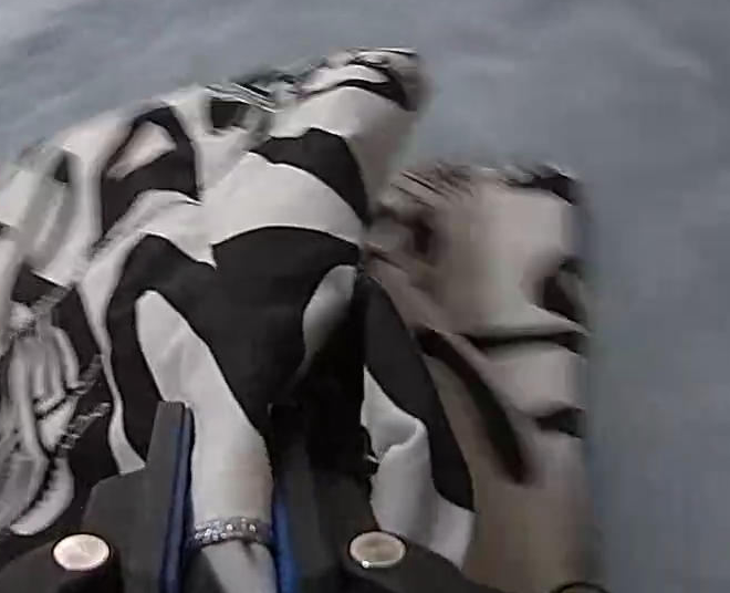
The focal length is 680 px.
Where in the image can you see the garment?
(223, 256)

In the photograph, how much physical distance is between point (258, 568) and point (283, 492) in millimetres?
11

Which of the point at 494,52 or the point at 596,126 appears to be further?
the point at 494,52

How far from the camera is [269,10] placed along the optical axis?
46.0cm

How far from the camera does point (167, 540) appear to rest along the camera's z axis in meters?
0.077

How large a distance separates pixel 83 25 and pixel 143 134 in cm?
51.8

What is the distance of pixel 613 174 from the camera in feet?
0.861

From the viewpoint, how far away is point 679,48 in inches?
11.11

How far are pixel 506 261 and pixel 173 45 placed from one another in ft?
1.209

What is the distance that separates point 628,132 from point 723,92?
0.165ft

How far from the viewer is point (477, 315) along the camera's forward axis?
0.767 ft

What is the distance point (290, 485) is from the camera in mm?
89

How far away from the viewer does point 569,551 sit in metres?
0.181

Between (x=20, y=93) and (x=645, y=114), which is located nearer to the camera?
(x=645, y=114)

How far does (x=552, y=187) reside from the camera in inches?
10.44

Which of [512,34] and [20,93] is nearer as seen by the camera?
[512,34]

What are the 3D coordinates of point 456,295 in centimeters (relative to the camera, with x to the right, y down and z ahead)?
(3.3, 0.0, 24.2)

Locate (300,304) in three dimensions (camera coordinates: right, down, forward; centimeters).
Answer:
(-1.1, 0.1, 11.0)
